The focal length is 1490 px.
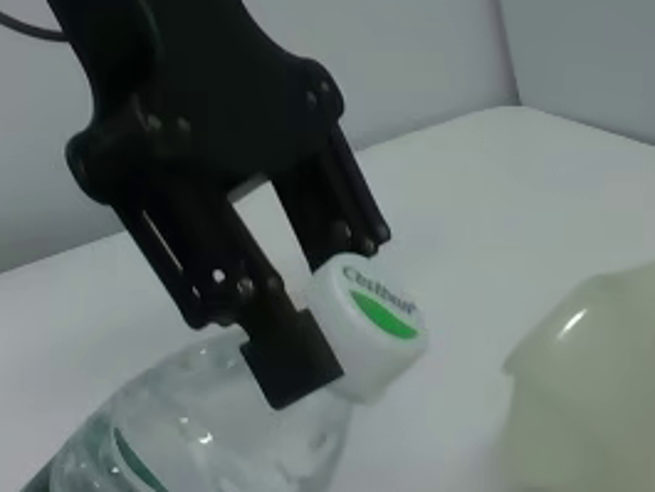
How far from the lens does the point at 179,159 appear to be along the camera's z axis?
344 millimetres

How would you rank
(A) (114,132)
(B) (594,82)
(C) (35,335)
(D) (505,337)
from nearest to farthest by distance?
(A) (114,132), (D) (505,337), (C) (35,335), (B) (594,82)

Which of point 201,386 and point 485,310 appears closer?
point 201,386

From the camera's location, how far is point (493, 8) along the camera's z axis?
2.977ft

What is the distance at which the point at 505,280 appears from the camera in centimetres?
67.1

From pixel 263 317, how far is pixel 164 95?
57 millimetres

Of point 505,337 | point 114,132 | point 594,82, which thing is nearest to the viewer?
point 114,132

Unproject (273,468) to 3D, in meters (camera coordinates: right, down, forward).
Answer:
(-0.014, 0.055, 0.376)

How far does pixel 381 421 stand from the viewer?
57.2 centimetres

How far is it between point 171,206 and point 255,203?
1.626 feet

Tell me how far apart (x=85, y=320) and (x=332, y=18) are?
25.6cm

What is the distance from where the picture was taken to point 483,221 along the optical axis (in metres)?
0.74

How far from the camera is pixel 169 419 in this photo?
0.37m

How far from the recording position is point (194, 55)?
0.35m

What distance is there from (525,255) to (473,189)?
4.11 inches

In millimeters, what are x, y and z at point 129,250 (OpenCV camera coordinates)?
(-108, 3, 817)

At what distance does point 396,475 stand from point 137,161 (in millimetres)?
224

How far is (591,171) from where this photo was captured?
776mm

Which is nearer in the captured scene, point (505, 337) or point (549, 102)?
point (505, 337)

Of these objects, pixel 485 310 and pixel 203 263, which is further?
pixel 485 310

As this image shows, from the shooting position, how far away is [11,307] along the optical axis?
0.78 metres

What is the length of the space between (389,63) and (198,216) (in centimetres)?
56.6

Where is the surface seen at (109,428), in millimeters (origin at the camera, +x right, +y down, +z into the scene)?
(-55, 46, 378)
